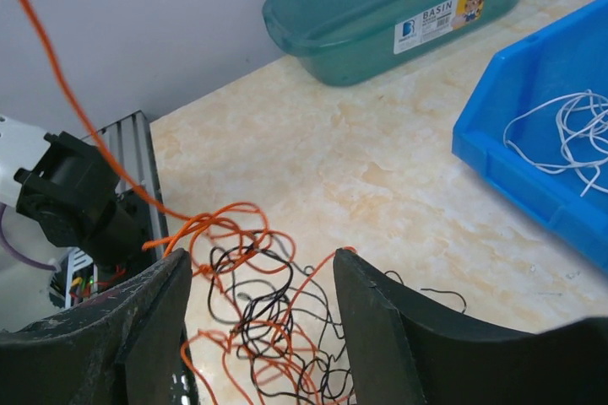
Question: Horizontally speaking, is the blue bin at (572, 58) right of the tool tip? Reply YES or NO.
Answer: YES

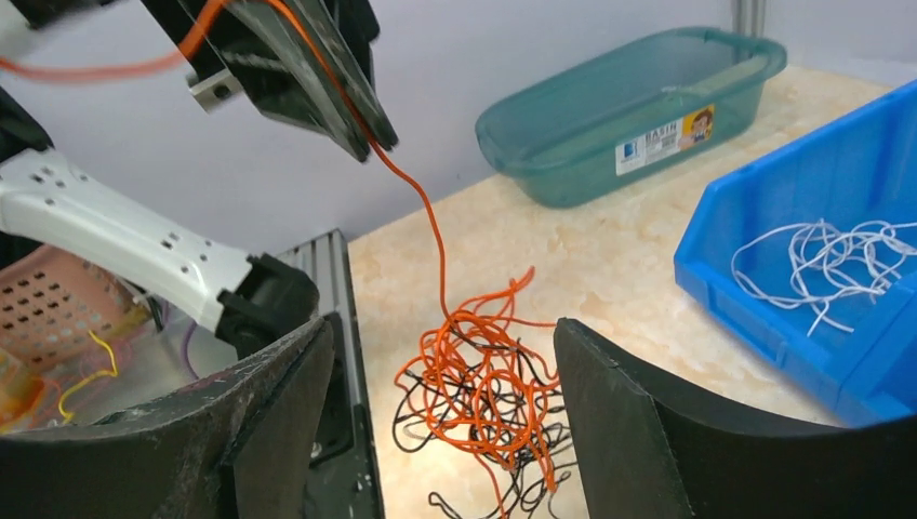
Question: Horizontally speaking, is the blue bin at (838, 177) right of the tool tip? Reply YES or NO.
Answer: YES

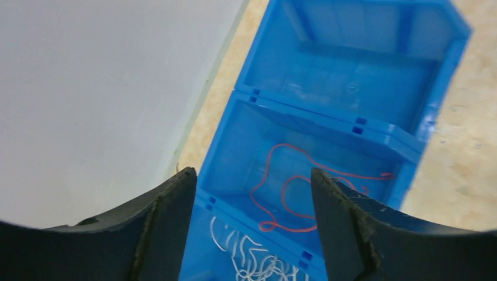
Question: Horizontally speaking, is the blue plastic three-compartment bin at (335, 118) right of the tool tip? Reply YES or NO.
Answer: YES

